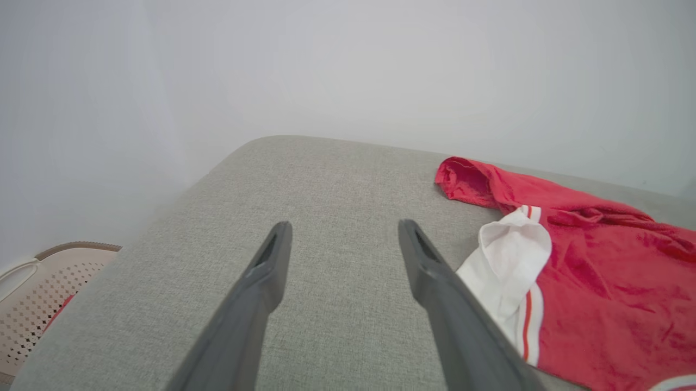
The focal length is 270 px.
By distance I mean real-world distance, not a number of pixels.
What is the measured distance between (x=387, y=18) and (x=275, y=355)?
0.575 m

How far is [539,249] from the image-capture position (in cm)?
22.3

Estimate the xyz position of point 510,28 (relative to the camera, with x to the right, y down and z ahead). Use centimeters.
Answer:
(32.2, -31.1, 50.4)

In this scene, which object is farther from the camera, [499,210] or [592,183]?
[592,183]

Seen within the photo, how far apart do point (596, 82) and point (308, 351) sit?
747mm

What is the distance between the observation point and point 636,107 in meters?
0.557

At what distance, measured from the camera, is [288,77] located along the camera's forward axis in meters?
0.607

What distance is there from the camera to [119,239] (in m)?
0.637

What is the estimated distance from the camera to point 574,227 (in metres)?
0.292

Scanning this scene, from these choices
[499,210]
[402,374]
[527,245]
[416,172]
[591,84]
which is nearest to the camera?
[402,374]

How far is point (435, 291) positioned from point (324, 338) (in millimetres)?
168

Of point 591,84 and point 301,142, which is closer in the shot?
point 301,142

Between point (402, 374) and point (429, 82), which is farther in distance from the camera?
point (429, 82)

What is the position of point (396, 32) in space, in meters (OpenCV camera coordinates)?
(0.101, -0.312, 0.528)

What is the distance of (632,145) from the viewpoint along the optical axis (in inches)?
23.66

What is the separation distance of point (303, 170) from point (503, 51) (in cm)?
48.0

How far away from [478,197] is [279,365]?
0.923 ft

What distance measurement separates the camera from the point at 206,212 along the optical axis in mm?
307

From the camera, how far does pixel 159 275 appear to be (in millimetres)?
237

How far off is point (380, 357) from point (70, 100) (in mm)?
670

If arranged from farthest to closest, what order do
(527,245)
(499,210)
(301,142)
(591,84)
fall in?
(591,84), (301,142), (499,210), (527,245)

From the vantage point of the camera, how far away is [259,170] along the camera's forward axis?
15.04 inches

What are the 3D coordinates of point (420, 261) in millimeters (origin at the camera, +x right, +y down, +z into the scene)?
(22, 22, 79)
